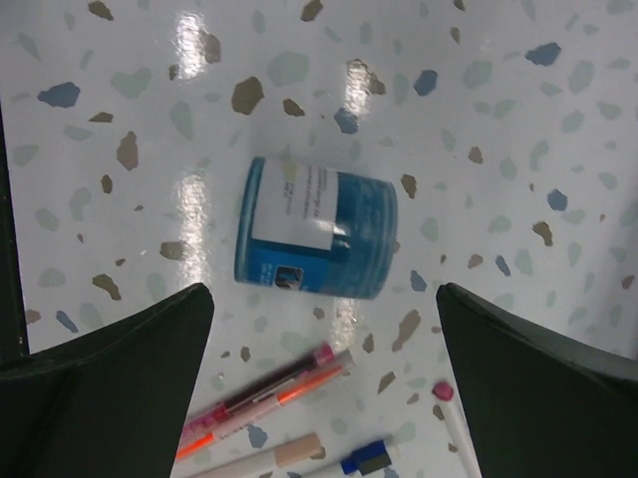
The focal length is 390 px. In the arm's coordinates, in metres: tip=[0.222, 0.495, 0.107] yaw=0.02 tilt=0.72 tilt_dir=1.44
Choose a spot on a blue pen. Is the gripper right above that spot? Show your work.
Blue pen: pixel (377, 455)
Going straight down, the gripper lands at: (315, 273)
Error right in the picture ≈ 0.046 m
Error up in the picture ≈ -0.143 m
Picture right, in the arm's axes = (cos(yaw), sin(yaw)) = (cos(0.02), sin(0.02)) = (1.000, 0.020)
Picture up, in the arm's axes = (-sin(yaw), cos(yaw)) = (-0.020, 1.000)
Move = error right × picture right + error up × picture up = 0.046 × (1.000, 0.020) + (-0.143) × (-0.020, 1.000) = (0.049, -0.142) m
Target = tip + move = (0.222, 0.495) + (0.049, -0.142) = (0.271, 0.353) m
Length of the move = √(0.049² + (-0.142)²) = 0.150 m
Lined up (within 0.02 m)? 0.150 ≥ 0.02, so no
